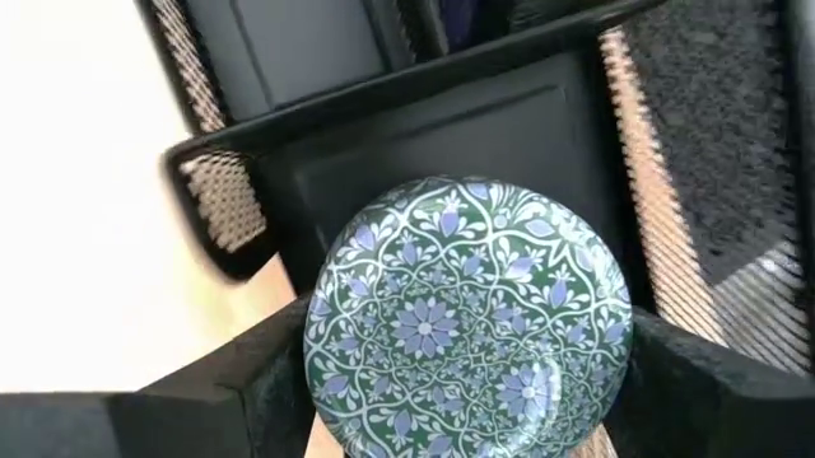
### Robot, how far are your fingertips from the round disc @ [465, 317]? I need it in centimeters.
I estimate 2.8 cm.

